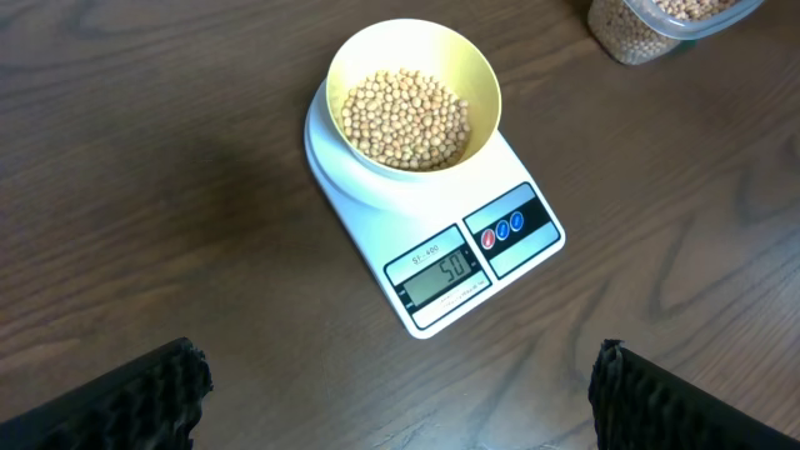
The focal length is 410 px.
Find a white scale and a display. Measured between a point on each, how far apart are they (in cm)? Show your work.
White scale: pixel (451, 233), depth ~ 31.3 cm
Display: pixel (448, 269), depth ~ 30.7 cm
Difference in the image plane ~ 2.7 cm
Depth difference = 31.3 - 30.7 = 0.6 cm
Distance = sqrt(difference in the image plane**2 + depth difference**2) = sqrt(2.7**2 + 0.6**2) = 2.8 cm
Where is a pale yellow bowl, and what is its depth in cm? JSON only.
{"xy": [409, 44], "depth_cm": 30.3}
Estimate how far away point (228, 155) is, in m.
0.331
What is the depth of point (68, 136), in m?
0.319
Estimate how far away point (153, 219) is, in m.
0.309
